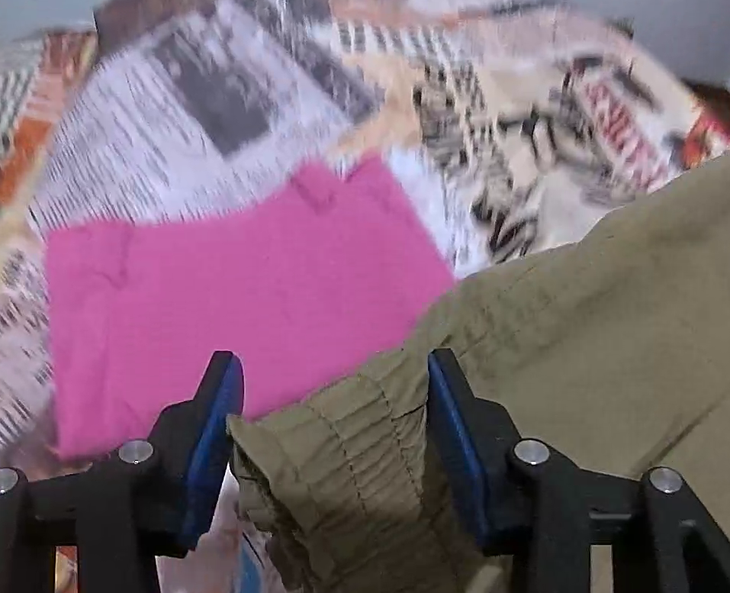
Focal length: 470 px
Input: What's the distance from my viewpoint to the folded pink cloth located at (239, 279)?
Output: about 28.8cm
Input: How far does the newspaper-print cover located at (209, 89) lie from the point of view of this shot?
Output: about 38.9cm
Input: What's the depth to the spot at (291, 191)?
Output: about 32.7cm
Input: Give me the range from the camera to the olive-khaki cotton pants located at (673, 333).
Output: about 14.6cm
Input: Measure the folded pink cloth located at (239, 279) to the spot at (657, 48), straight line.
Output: about 197.8cm
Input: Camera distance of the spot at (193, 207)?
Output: about 34.2cm
